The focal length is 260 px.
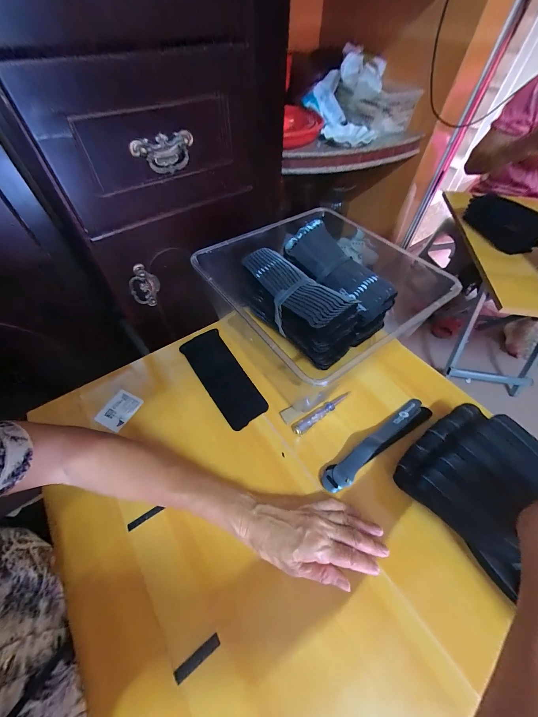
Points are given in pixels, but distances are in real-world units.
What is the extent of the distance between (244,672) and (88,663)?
154 millimetres

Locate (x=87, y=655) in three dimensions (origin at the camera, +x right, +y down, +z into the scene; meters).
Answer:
(-0.182, 0.298, 0.259)

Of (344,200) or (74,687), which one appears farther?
(344,200)

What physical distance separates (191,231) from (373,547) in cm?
54.2

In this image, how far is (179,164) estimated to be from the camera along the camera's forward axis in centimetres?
38.9

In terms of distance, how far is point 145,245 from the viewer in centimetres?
45.1

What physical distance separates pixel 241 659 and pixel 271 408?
0.271m

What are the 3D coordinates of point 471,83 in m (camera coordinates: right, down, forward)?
(0.758, -1.031, 0.968)

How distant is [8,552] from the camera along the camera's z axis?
22.2 cm

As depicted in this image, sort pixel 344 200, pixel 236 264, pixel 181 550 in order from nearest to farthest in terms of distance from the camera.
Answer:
pixel 181 550 < pixel 236 264 < pixel 344 200

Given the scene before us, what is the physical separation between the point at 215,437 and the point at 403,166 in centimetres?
147.3

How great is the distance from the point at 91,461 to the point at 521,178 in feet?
4.996

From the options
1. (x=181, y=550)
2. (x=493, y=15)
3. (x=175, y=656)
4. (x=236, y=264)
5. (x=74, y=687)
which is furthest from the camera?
(x=493, y=15)

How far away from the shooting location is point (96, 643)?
264 mm

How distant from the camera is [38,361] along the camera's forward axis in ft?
1.606

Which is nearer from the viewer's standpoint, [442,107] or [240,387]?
[240,387]

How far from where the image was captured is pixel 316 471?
0.359 m

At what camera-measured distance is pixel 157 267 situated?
1.610 feet

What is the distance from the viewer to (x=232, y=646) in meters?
0.262

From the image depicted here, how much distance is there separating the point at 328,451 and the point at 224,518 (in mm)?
169

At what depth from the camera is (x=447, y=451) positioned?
319 millimetres

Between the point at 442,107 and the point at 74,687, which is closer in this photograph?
the point at 74,687

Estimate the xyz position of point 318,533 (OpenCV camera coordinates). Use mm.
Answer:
(53, 188, 278)
